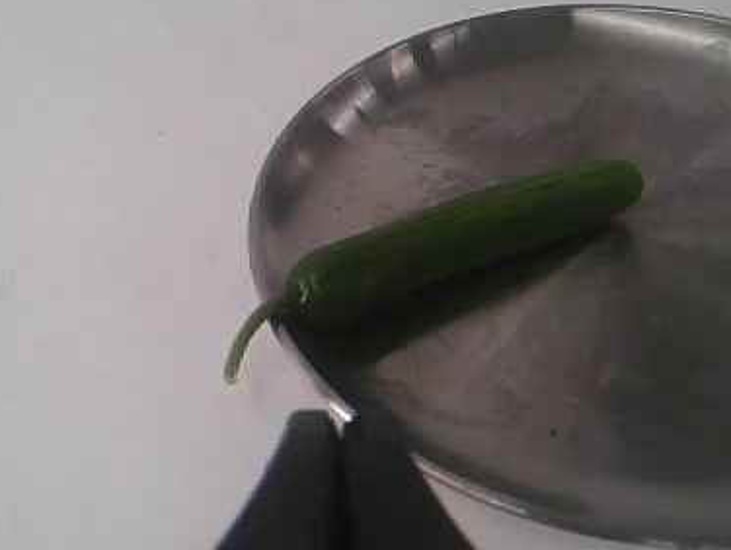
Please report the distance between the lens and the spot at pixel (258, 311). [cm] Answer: 29.7 centimetres
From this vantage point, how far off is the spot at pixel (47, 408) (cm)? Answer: 29.3 centimetres
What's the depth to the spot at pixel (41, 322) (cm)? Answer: 32.0 centimetres
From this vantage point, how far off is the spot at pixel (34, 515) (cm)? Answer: 26.5 centimetres
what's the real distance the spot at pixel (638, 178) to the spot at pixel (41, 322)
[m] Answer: 0.208 metres
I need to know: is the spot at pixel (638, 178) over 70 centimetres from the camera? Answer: no
